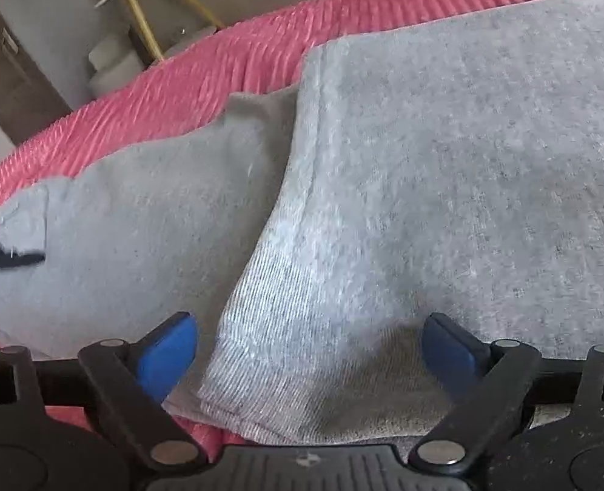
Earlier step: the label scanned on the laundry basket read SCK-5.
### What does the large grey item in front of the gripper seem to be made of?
It seems to be made of soft knitted fabric.

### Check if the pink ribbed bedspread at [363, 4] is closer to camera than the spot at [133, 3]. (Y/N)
Y

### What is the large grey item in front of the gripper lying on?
It is lying on a pink cover with a ribbed surface.

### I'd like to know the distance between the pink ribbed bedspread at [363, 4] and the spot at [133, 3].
156.2 cm

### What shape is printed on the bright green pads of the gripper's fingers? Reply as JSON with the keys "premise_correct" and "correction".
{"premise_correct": false, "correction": "The finger pads are blue, not green, and no printed shape is visible on them."}

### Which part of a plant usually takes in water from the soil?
The roots

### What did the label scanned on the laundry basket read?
The label on the laundry basket read SCK-5.

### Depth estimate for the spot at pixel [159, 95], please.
57.6 cm

